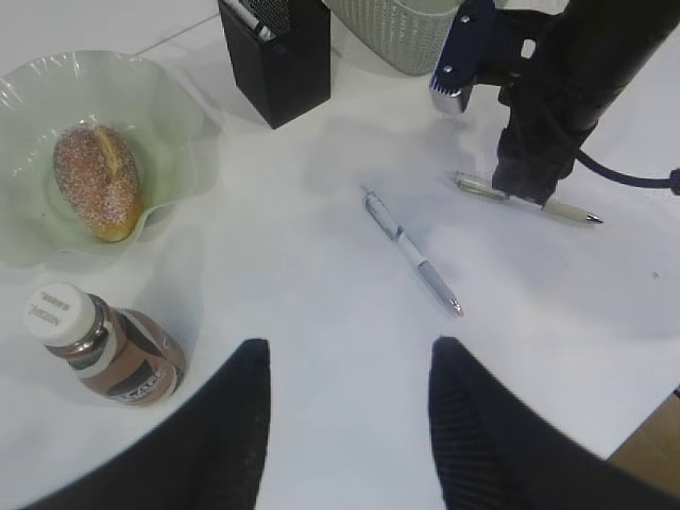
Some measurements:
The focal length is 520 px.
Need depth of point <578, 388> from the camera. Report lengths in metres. 0.420 m.
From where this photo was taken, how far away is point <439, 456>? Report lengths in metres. 0.110 m.
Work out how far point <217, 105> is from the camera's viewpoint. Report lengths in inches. 21.2 in.
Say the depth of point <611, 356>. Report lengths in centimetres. 43.1 cm.
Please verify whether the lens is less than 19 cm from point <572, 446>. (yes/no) Yes.
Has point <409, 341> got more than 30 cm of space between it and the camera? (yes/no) Yes.
